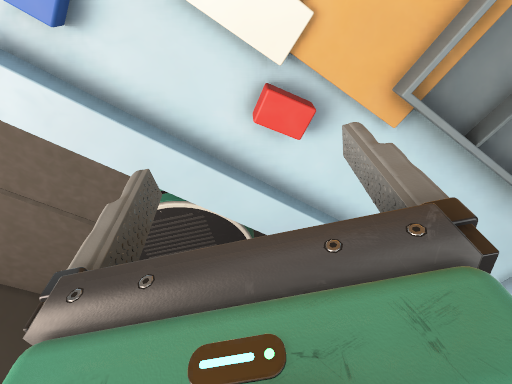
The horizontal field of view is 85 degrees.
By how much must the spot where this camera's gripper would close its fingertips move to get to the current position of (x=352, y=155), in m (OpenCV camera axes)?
(0.055, -0.001, -0.019)

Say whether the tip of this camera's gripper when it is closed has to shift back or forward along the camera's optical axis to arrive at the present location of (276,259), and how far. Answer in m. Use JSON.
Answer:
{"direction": "back", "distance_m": 0.092}

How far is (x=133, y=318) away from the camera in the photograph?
0.220 ft

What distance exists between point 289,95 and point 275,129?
0.039 meters

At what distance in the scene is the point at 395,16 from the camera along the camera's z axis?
27.1 cm

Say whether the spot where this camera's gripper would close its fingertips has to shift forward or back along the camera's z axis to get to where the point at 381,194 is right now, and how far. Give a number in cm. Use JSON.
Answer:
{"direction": "back", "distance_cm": 5.0}

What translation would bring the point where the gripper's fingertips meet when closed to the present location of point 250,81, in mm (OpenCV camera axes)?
(-1, -104, 146)

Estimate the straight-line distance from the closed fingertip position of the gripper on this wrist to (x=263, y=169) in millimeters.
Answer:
214

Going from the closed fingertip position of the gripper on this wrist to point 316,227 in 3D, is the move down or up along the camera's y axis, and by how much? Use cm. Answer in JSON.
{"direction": "down", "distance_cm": 2.7}

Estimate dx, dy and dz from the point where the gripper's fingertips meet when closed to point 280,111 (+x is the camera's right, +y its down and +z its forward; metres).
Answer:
(0.032, -0.069, 0.139)

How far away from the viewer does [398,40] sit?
28.3 cm

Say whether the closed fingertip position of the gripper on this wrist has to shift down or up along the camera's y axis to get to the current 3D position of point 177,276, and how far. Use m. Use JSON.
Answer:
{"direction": "down", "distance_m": 0.040}

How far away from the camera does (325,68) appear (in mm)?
295

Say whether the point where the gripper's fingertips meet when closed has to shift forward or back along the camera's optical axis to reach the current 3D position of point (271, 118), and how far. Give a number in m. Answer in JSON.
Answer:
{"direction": "forward", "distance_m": 0.143}

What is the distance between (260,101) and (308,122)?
58 millimetres

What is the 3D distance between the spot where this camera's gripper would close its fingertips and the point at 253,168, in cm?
21.2

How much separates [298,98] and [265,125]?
0.154 feet

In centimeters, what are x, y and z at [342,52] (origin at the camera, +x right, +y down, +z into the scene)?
(8.8, -14.2, 28.7)

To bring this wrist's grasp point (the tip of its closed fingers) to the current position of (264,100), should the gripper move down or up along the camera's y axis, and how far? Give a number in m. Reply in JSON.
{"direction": "up", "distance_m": 0.079}

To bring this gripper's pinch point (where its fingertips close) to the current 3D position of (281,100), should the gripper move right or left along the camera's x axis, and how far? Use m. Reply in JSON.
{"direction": "right", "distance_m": 0.032}
